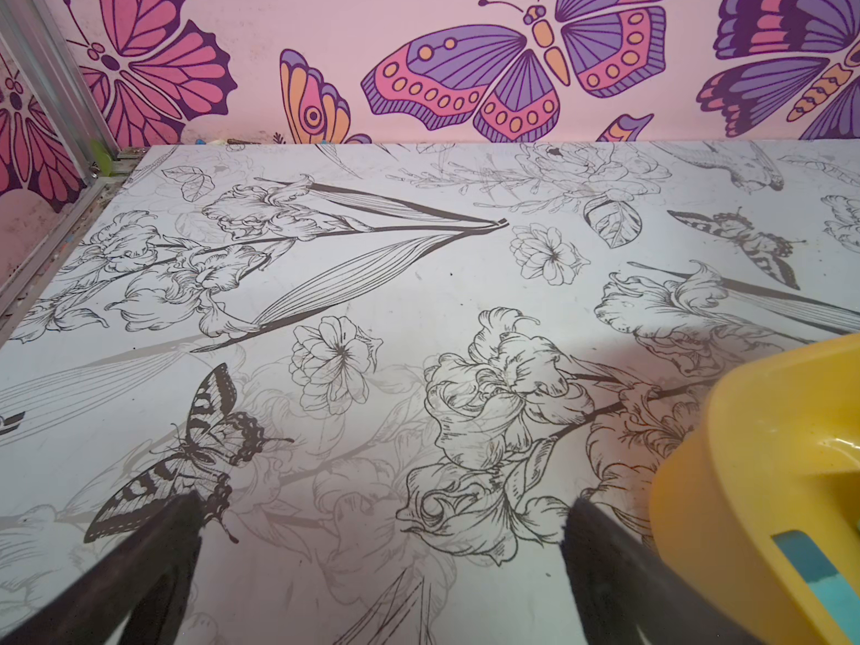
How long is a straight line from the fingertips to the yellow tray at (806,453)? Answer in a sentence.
The Euclidean distance from the gripper fingertips to the yellow tray at (806,453) is 222 mm.
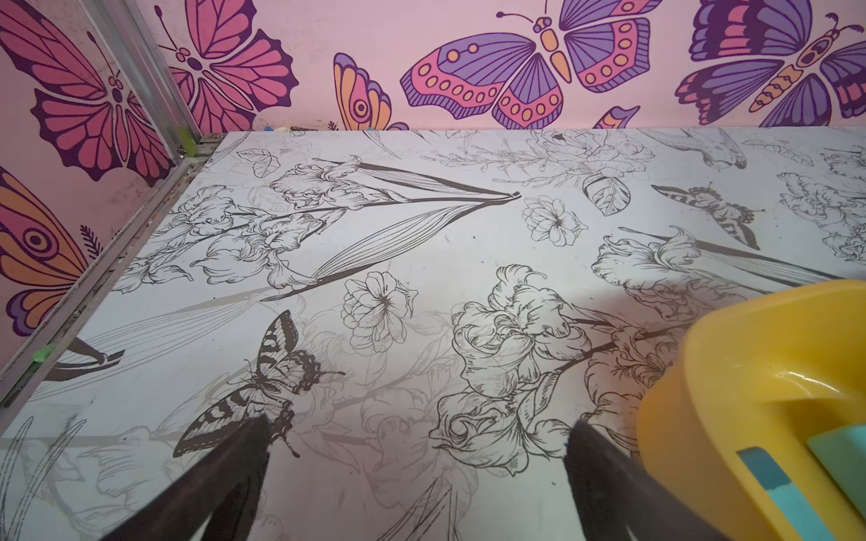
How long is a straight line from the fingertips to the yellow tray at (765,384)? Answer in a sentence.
The Euclidean distance from the gripper fingertips to the yellow tray at (765,384) is 222 mm.
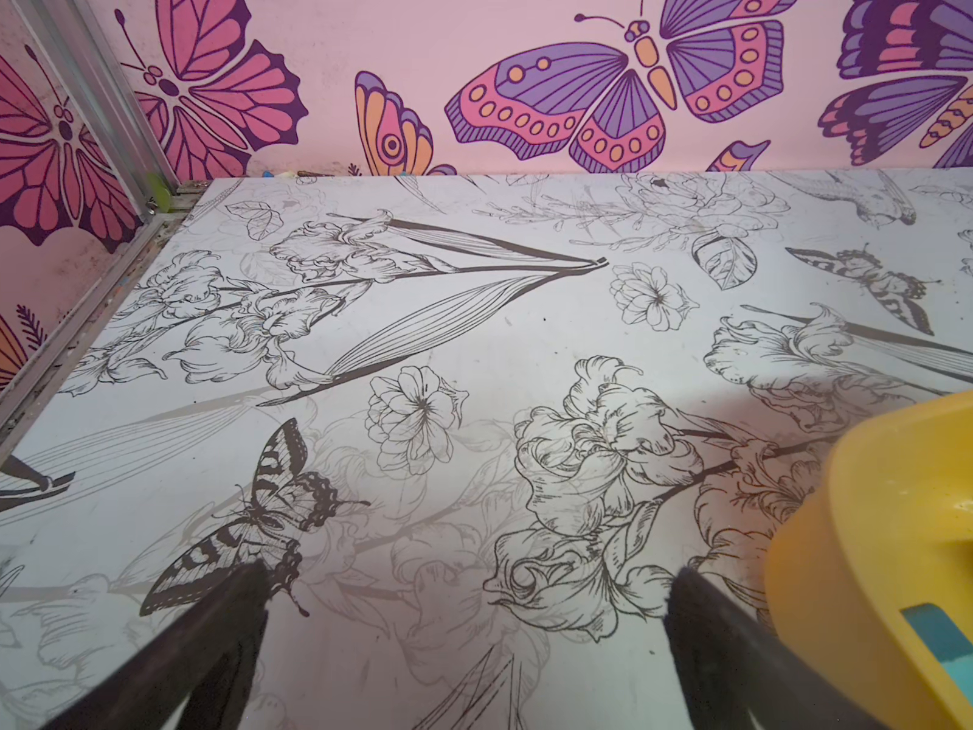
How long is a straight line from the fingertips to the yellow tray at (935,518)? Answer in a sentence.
The Euclidean distance from the gripper fingertips to the yellow tray at (935,518) is 221 mm.
